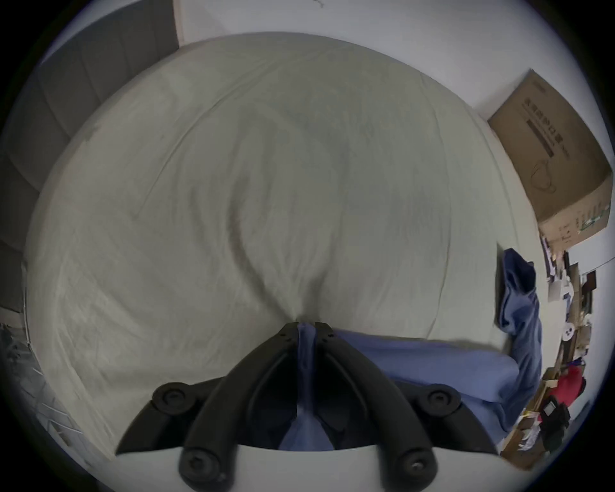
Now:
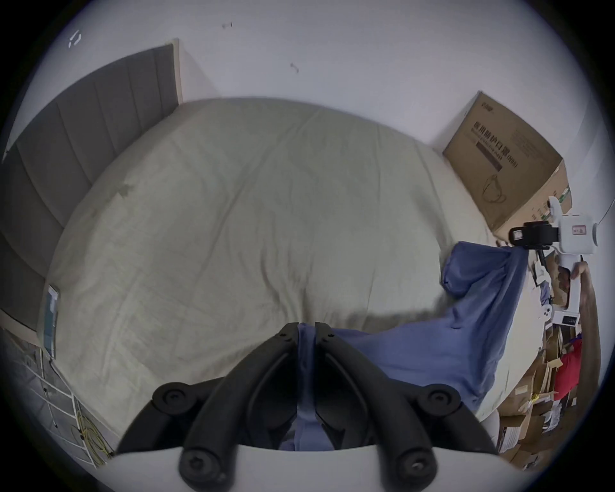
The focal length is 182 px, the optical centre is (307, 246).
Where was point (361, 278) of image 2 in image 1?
[431, 262]
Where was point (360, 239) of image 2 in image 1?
[427, 191]
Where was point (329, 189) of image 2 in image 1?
[372, 111]
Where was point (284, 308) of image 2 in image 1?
[278, 322]
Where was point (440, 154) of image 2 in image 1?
[486, 122]
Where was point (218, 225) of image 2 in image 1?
[175, 151]
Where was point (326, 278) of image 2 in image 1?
[373, 259]
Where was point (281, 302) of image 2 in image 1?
[270, 309]
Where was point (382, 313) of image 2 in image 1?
[453, 328]
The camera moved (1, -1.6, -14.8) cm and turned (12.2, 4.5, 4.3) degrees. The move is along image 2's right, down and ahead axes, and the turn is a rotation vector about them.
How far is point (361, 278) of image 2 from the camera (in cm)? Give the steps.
In image 1: (431, 262)
Lens distortion: too large to triangulate
Depth by eye ≈ 28.0 cm
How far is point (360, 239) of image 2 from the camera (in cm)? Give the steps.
In image 1: (427, 191)
Lens distortion: too large to triangulate
Depth by eye ≈ 31.8 cm
